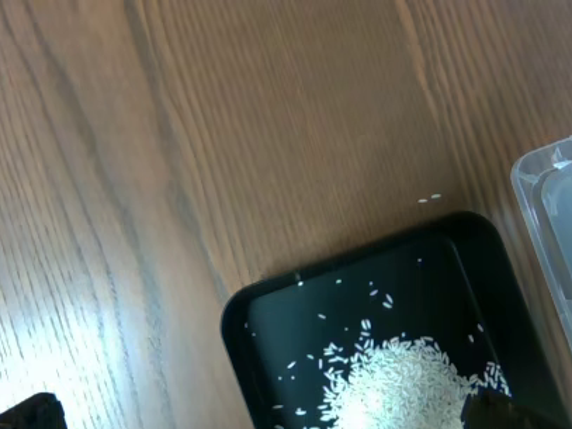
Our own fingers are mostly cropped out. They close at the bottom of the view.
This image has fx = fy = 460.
Compared with the jaws, the black tray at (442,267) is off to the right.
Along the tool axis, the black tray sits beyond the tool tip by 21.5 cm.
